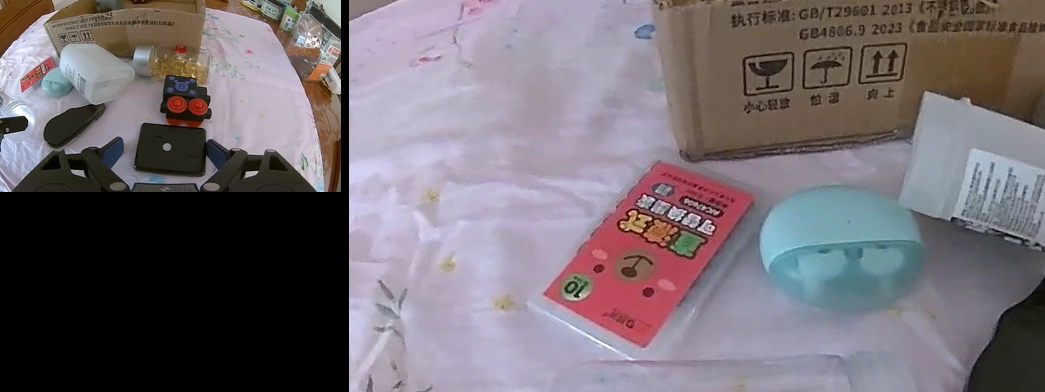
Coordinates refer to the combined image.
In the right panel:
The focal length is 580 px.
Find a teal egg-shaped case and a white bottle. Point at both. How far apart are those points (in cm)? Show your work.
Teal egg-shaped case: pixel (841, 248), depth ≈ 19.2 cm
White bottle: pixel (1015, 190), depth ≈ 17.4 cm
Difference in the image plane ≈ 6.1 cm
Depth difference = 19.2 - 17.4 = 1.8 cm
Total distance = sqrt(difference in the image plane^2 + depth difference^2) = sqrt(6.1^2 + 1.8^2) = 6.4 cm
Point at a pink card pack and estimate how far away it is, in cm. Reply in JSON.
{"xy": [643, 252], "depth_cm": 20.6}
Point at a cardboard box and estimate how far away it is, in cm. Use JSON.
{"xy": [891, 66], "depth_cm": 21.9}
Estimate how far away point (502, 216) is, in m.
0.226
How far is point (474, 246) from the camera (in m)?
0.217
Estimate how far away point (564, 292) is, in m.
0.196
